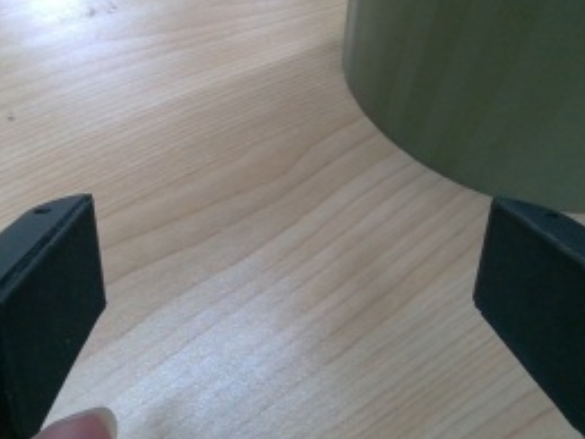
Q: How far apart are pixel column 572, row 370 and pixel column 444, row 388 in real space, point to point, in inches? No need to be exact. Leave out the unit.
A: 3
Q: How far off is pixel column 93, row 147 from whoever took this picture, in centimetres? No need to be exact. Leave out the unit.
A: 19
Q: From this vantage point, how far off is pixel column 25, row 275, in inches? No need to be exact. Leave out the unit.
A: 3
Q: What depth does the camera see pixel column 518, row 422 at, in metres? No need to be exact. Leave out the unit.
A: 0.14
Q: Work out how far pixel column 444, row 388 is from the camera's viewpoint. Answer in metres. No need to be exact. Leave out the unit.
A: 0.14
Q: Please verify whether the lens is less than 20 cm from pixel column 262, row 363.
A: yes
